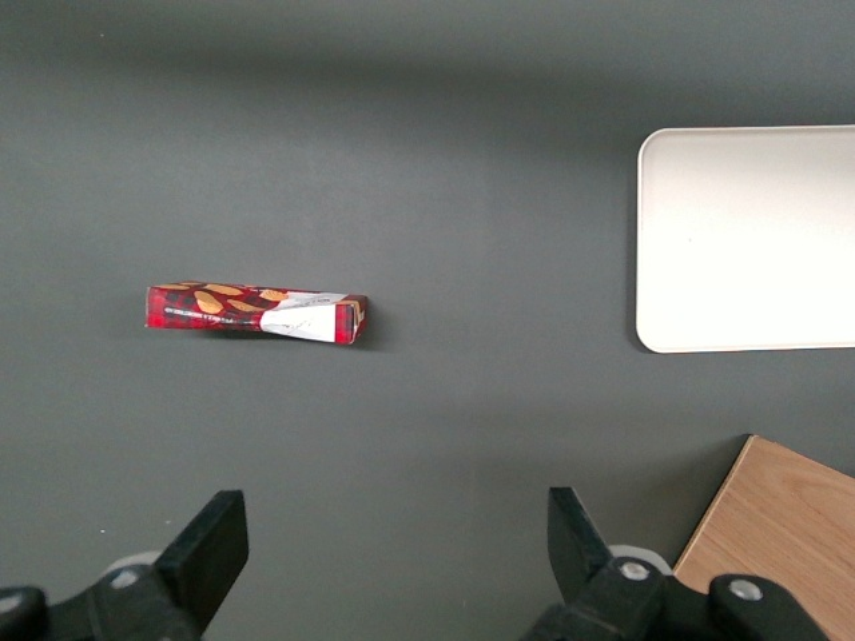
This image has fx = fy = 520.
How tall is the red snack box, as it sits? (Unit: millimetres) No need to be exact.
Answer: It's 111 millimeters tall.
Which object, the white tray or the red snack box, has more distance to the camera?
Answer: The white tray is the more distant one.
